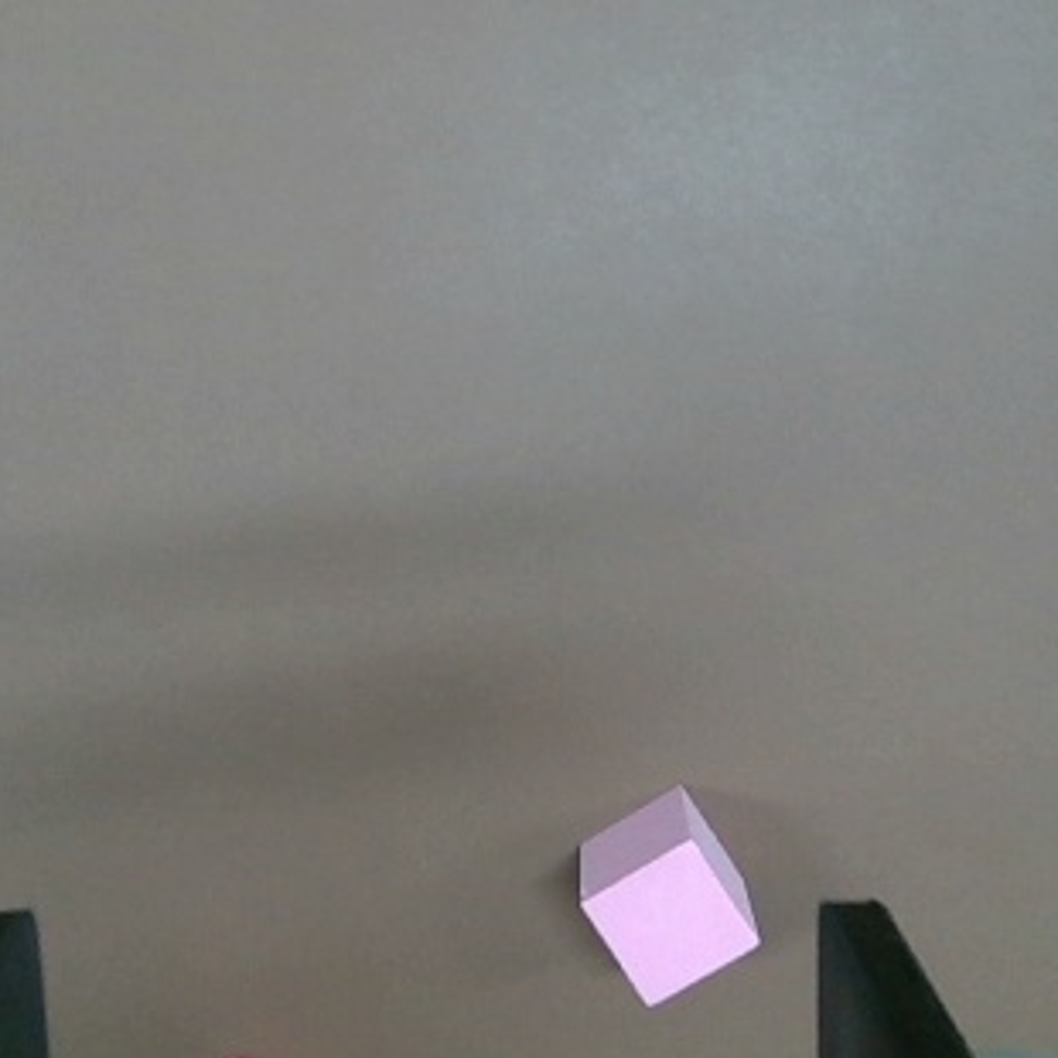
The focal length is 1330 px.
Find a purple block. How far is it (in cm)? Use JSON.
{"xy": [667, 906], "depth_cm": 59.2}
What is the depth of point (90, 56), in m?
0.623
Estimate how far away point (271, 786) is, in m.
0.658
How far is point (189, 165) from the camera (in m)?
0.627
